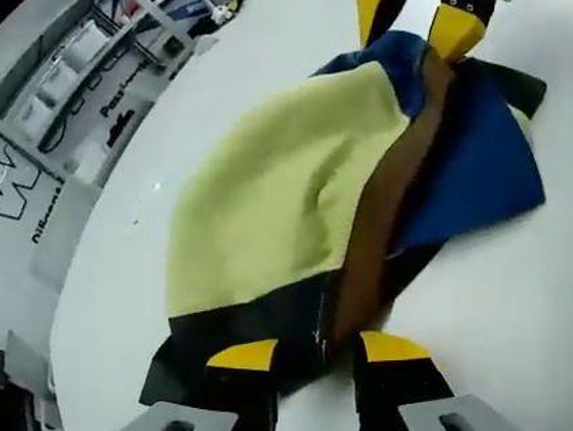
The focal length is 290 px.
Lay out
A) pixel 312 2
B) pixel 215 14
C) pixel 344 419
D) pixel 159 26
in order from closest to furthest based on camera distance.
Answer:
1. pixel 344 419
2. pixel 312 2
3. pixel 215 14
4. pixel 159 26

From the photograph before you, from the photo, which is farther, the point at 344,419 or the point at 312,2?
the point at 312,2

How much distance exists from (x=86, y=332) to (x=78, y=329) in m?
0.079

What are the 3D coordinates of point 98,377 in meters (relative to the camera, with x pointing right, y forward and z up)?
(-0.258, 0.282, -0.218)

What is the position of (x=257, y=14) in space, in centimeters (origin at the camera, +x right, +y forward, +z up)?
(-9.7, 70.1, 59.3)

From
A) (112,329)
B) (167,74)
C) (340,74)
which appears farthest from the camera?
(167,74)

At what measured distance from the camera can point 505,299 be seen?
0.087 metres

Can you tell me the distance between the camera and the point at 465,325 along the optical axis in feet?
0.310

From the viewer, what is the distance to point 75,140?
77.92 inches

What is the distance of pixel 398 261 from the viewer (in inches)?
4.81

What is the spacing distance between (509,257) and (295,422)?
12.7 cm

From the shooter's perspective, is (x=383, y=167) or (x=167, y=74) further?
(x=167, y=74)

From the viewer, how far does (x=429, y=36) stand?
0.112 m

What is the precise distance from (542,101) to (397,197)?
11.2 centimetres

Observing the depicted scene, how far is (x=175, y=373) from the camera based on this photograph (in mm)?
138

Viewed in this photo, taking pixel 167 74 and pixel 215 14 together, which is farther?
pixel 167 74

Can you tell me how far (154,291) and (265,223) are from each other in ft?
0.616

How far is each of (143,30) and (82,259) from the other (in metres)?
2.784

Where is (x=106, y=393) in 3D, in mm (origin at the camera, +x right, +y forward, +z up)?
(-225, 251, -218)

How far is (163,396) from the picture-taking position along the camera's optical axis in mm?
130

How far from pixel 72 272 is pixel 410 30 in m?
0.952

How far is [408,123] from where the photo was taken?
0.406 ft

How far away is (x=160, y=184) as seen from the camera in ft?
1.314
